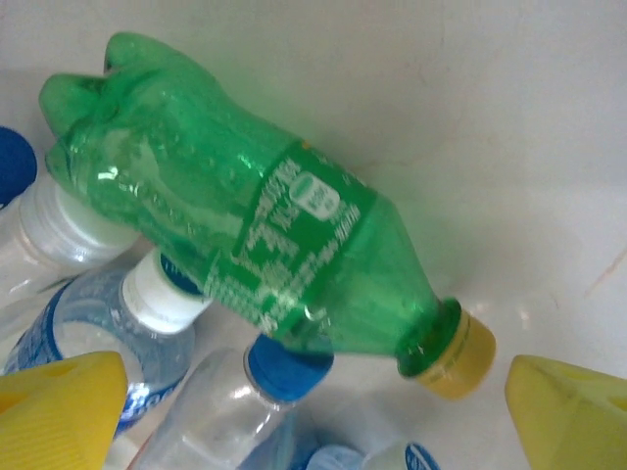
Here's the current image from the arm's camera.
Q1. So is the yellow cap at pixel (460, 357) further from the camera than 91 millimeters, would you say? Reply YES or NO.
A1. YES

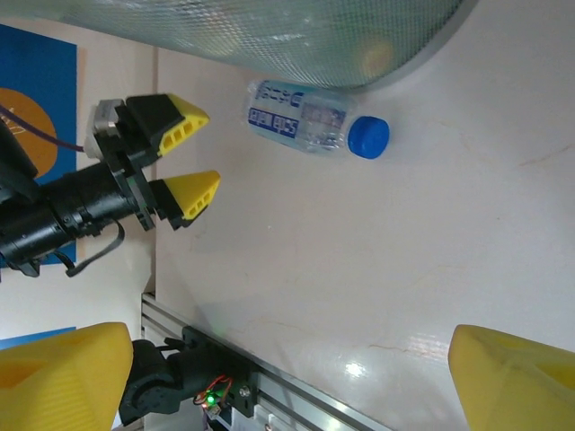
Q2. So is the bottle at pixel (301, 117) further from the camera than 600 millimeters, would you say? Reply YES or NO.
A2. NO

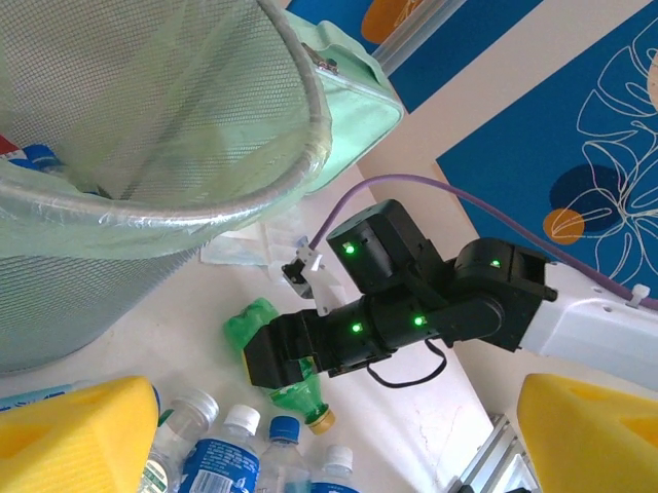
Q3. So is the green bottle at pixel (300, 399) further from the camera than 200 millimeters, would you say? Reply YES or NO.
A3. YES

